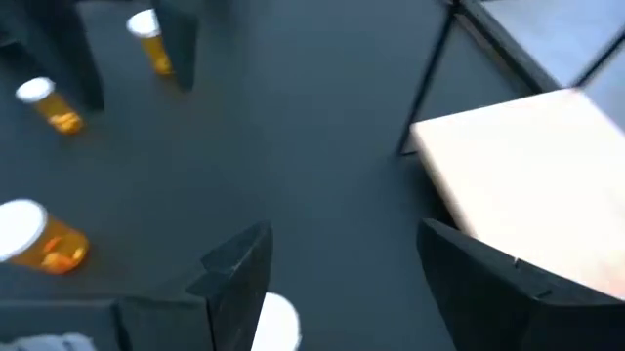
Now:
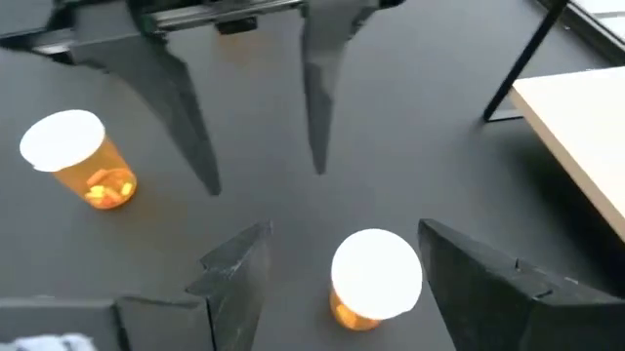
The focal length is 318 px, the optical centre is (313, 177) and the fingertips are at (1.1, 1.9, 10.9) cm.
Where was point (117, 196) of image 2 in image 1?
[69, 261]
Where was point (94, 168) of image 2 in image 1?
[47, 238]
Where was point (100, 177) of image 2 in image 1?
[54, 244]
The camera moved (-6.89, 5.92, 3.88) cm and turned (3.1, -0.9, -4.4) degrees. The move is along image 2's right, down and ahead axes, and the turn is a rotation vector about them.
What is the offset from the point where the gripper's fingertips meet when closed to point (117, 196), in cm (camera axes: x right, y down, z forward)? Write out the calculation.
In image 1: (69, 261)
Lens distortion: small
With the camera's turn undone = (69, 261) rotated by (-3.1, 0.9, 4.4) degrees = (67, 260)
Parallax in y = 260 - 196 = 64 px
Pixels from centre = 260 - 177 = 83 px
Depth = (focal length × move down - pixels from centre × move ahead) / parallax = (318 × 5.92 - 83 × 3.88) / 64 = (1882.56 - 322.04) / 64 = 1560.52 / 64 = 24.4 cm
Right of the camera ≈ -15.2 cm
Down from the camera ≈ 1.5 cm
From the fingertips = (right, down, depth) - fingertips = (-15.2, 1.5, 24.4) - (1.1, 1.9, 10.9) = (-16.3, -0.4, 13.5) cm
Would the fingertips close on that exact spot? no
